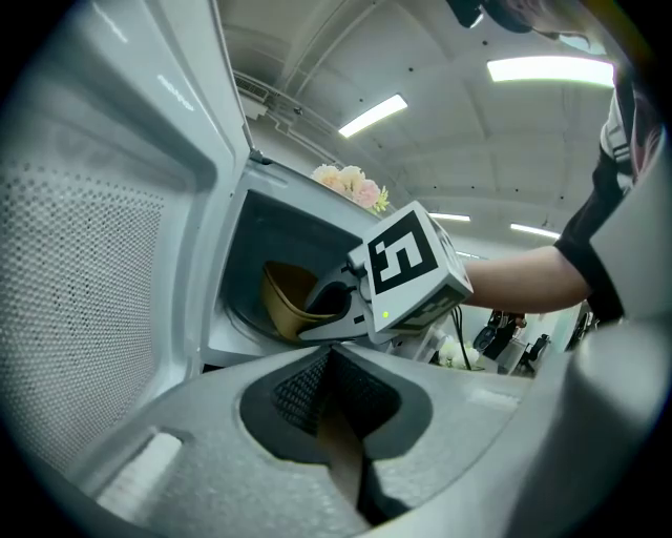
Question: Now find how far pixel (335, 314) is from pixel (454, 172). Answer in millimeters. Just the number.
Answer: 4287

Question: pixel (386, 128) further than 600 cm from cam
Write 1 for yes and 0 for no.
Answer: 0

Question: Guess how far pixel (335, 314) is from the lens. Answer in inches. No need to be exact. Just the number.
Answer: 8

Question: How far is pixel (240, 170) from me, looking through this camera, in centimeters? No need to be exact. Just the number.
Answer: 11

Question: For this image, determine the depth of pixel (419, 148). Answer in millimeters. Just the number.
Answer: 2625

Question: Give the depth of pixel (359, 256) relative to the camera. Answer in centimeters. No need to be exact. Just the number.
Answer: 15

